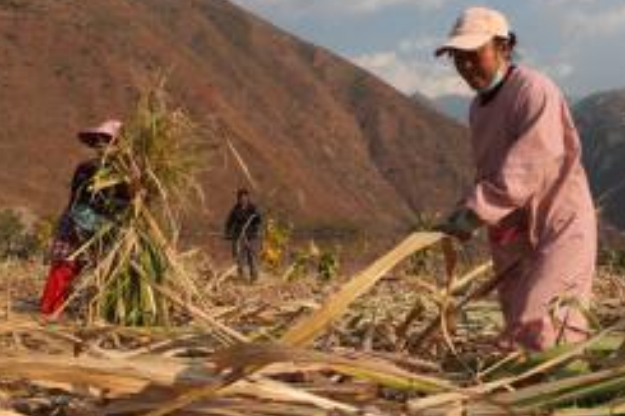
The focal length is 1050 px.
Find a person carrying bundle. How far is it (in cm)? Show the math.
Location: (524, 187)
Edges: (485, 8), (557, 343)
Span in pixels = sqrt((557 - 485)^2 + (343 - 8)^2) = 343 px
Actual span ≈ 141.0 cm
Distance = focal length * actual span / span in pixels = 1050 * 141.0 / 343 = 431.6 cm
